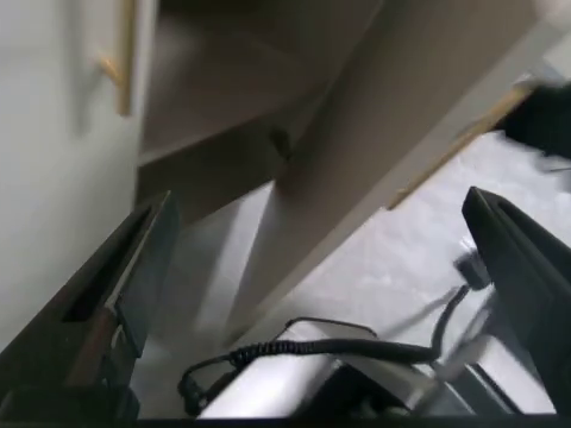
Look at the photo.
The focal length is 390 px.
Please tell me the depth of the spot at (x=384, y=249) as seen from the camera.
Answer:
About 1041 mm.
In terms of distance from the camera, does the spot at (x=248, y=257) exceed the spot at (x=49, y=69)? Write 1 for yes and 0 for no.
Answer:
1
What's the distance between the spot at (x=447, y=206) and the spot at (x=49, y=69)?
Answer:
About 1199 mm.
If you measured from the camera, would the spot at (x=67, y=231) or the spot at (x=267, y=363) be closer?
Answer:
The spot at (x=67, y=231).
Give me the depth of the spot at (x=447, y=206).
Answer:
About 1238 mm.
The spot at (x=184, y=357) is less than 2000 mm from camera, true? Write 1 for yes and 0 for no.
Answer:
1
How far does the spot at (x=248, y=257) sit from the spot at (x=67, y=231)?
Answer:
About 487 mm.
